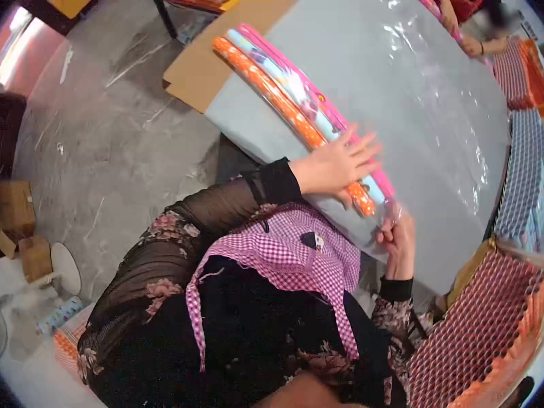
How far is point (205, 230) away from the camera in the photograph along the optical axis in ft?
0.94

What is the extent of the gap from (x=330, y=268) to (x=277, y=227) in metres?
0.13

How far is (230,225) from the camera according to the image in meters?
0.31

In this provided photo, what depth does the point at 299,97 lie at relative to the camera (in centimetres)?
34.0

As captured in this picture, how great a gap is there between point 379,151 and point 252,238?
0.29 metres

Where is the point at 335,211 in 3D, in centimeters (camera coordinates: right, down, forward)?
(12.6, 1.5, 40.7)

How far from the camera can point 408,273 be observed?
0.33 meters

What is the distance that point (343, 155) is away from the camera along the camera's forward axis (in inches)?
13.35

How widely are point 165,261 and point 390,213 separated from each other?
384 millimetres

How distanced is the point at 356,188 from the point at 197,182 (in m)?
0.70

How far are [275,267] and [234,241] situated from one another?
6.1cm

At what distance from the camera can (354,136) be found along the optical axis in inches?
13.62

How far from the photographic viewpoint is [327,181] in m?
0.34

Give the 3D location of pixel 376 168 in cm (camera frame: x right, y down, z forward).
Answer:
(19.9, -6.8, 36.0)

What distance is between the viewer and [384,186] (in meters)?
0.36

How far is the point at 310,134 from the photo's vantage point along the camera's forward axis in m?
0.35

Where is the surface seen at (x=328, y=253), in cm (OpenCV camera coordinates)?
(10.8, 9.5, 38.8)
